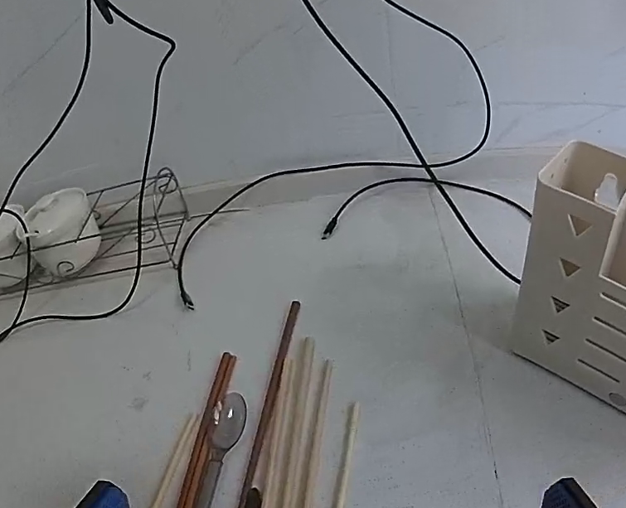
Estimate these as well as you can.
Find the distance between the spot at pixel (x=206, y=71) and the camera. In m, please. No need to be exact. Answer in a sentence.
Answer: In camera coordinates, the spot at pixel (x=206, y=71) has a depth of 0.52 metres.
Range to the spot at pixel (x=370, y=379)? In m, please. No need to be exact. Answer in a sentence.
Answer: The distance between the lens and the spot at pixel (x=370, y=379) is 0.40 metres.
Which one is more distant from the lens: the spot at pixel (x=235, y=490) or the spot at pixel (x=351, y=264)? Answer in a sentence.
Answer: As for the spot at pixel (x=235, y=490) and the spot at pixel (x=351, y=264), the farther away is the spot at pixel (x=351, y=264).
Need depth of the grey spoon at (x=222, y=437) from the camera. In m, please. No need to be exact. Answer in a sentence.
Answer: The grey spoon at (x=222, y=437) has a depth from the camera of 0.37 metres.
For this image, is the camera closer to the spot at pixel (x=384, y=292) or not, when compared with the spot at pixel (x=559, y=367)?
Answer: no
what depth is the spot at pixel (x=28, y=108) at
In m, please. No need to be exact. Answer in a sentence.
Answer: Along the camera's viewing axis, the spot at pixel (x=28, y=108) is 0.54 metres out.
